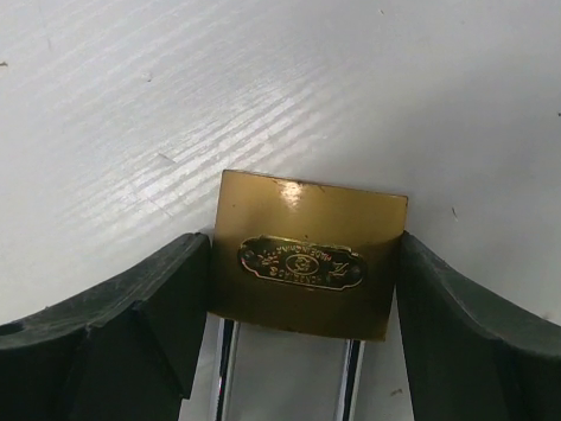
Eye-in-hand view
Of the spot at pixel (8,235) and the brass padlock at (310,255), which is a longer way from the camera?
That's the spot at pixel (8,235).
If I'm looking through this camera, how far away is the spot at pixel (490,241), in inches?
That's 5.8 in.
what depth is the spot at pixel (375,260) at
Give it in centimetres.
Close to 13.6 cm.
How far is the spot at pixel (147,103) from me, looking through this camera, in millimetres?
It's roughly 154 mm from the lens.
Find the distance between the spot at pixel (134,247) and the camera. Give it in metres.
About 0.159 m from the camera.
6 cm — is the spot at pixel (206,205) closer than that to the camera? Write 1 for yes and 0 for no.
0
